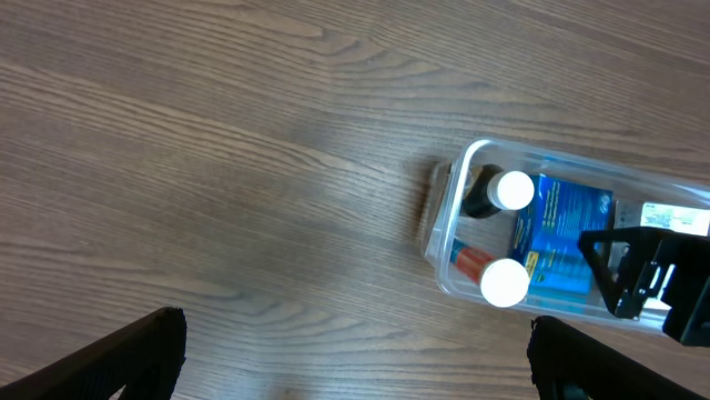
tool tip to the blue box at (568, 210) along axis (cm) = 25
tool tip to the container at (635, 185) along axis (cm) = 24
the container at (635, 185) offset left or right (cm; use signs: + is left) = -26
the blue box at (568, 210) lateral side = right
